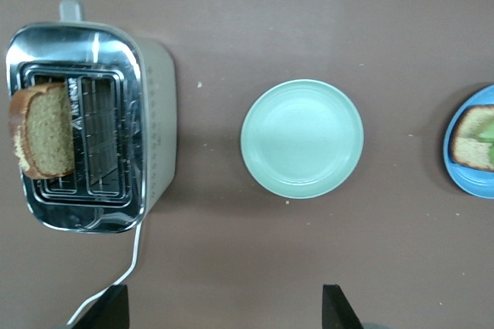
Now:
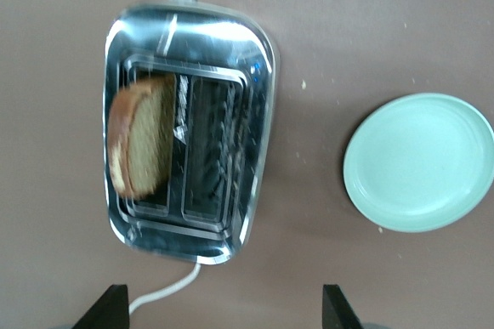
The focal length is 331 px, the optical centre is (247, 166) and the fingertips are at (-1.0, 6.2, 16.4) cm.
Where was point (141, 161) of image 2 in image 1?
[44, 146]
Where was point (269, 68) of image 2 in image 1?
[139, 63]
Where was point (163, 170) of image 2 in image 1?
[69, 156]
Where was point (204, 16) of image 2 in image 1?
[80, 29]
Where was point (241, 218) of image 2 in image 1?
[138, 188]
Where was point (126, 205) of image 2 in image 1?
[40, 191]
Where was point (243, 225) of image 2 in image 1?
[141, 195]
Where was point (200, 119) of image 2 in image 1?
[97, 113]
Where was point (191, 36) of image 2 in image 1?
[72, 46]
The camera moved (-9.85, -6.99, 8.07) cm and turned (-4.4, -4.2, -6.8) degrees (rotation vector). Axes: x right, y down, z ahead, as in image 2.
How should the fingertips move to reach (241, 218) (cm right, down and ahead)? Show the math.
Same point in image 1: (138, 188)
Lens distortion: small
Without the rotation = (138, 188) rotated by (4.4, 4.2, 6.8) degrees = (164, 151)
Disparity in x = 164 - 241 = -77 px
Pixels from centre = 164 - 247 = -83 px
Depth = (focal length × move right - pixels from centre × move ahead) / disparity = (331 × (-9.85) - (-83) × 8.07) / (-77) = (-3260.35 - (-669.81)) / (-77) = -2590.54 / (-77) = 33.6 cm
Right of the camera = (x - centre x) × depth / focal length = (241 - 247) × 33.6 / 331 = -0.6 cm
Down from the camera = (y - centre y) × depth / focal length = (218 - 166) × 33.6 / 331 = 5.3 cm
From the fingertips = (right, down, depth) - fingertips = (-0.6, 5.3, 33.6) - (-1.0, 6.2, 16.4) = (0.4, -0.9, 17.2) cm
Is that point where the fingertips would close? no
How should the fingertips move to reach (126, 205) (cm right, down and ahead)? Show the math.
Same point in image 1: (40, 191)
Lens distortion: small
Without the rotation = (40, 191) rotated by (4.4, 4.2, 6.8) degrees = (72, 143)
Disparity in y = 143 - 205 = -62 px
Pixels from centre = 143 - 166 = -23 px
Depth = (focal length × move down - pixels from centre × move ahead) / disparity = (331 × (-6.99) - (-23) × 8.07) / (-62) = (-2313.69 - (-185.61)) / (-62) = -2128.08 / (-62) = 34.3 cm
Right of the camera = (x - centre x) × depth / focal length = (126 - 247) × 34.3 / 331 = -12.5 cm
Down from the camera = (y - centre y) × depth / focal length = (205 - 166) × 34.3 / 331 = 4.0 cm
From the fingertips = (right, down, depth) - fingertips = (-12.5, 4.0, 34.3) - (-1.0, 6.2, 16.4) = (-11.5, -2.2, 17.9) cm
Is that point where the fingertips would close? no
